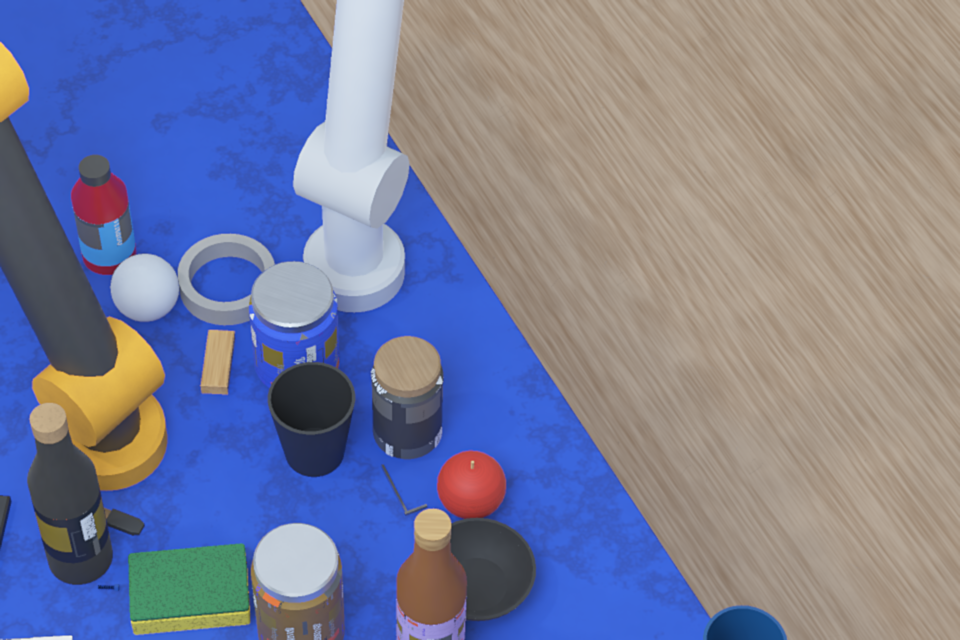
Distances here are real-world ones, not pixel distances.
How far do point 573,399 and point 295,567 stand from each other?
1.126 metres

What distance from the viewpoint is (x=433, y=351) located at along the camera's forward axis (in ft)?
6.697

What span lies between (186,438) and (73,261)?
0.261 metres

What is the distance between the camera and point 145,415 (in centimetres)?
209.2

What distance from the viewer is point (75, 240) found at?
2258 mm

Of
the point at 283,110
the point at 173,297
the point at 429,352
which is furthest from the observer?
the point at 283,110

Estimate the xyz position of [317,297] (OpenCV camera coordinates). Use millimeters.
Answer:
(-153, -21, 2078)

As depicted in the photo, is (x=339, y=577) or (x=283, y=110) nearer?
(x=339, y=577)

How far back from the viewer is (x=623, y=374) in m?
2.996

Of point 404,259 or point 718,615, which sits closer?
point 718,615

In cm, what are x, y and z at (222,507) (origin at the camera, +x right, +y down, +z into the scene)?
(-24.2, 17.6, 207.6)

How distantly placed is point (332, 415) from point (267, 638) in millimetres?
251

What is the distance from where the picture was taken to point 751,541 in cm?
284.6

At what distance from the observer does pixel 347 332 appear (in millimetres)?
2199

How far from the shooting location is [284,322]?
81.11 inches

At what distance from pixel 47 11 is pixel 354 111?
1.889 feet

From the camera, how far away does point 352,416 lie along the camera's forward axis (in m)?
2.140
